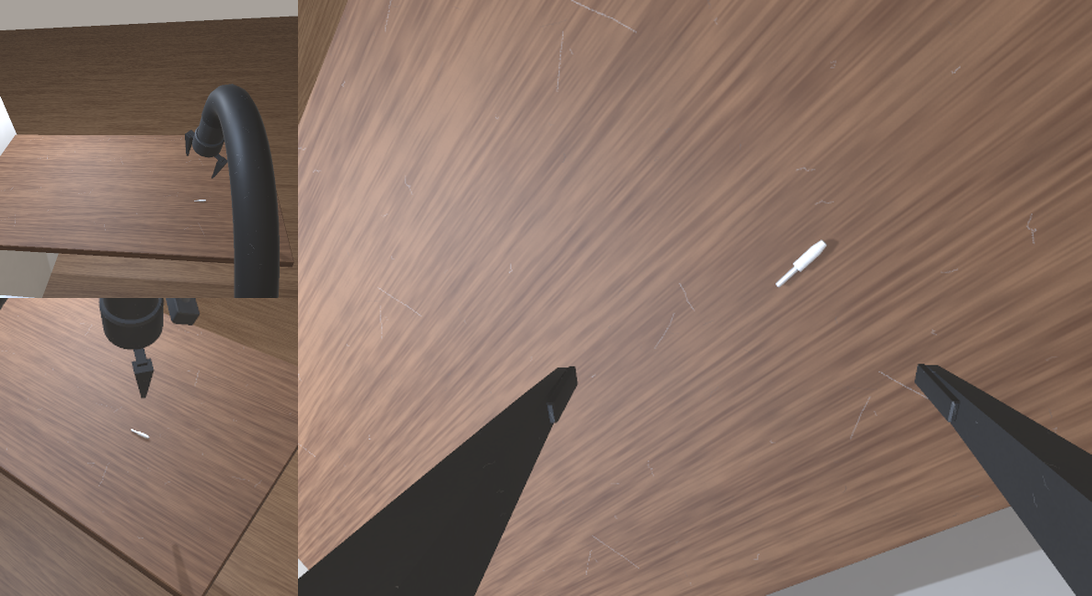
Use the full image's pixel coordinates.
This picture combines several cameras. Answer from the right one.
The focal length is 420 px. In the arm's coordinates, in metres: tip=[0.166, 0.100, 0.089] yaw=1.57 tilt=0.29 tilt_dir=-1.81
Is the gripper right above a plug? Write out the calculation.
Plug: at (802, 260)
Where the gripper would land: (794, 262)
Offset right in the image ≈ 0.006 m
Offset up in the image ≈ 0.003 m
Image right, in the arm's axes = (cos(yaw), sin(yaw)) = (cos(1.57), sin(1.57)) = (0.001, 1.000)
Image up, in the arm's axes = (-sin(yaw), cos(yaw)) = (-1.000, 0.001)
Move = offset right × image right + offset up × image up = 0.006 × (0.001, 1.000) + 0.003 × (-1.000, 0.001) = (-0.003, 0.006) m
Goal = tip + move = (0.166, 0.100) + (-0.003, 0.006) = (0.163, 0.106) m
Length of the move = √((-0.003)² + 0.006²) = 0.007 m
Lined up (within 0.02 m)? 0.007 < 0.02, so yes
